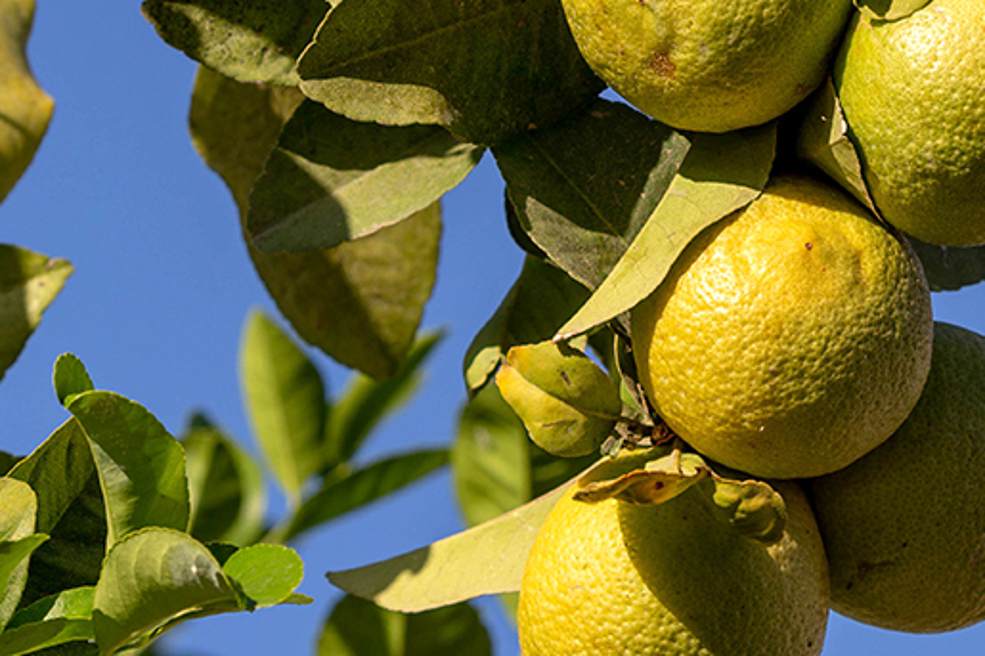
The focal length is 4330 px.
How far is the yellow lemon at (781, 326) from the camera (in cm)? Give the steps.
Endpoints: (885, 227), (695, 449)
Actual size ≈ 6.3 cm
Size in the image = √((885 − 695)² + (449 − 227)²) = 292 px
Distance from the camera = focal length × actual size / size in the image = 4330 × 6.3 / 292 = 93.4 cm
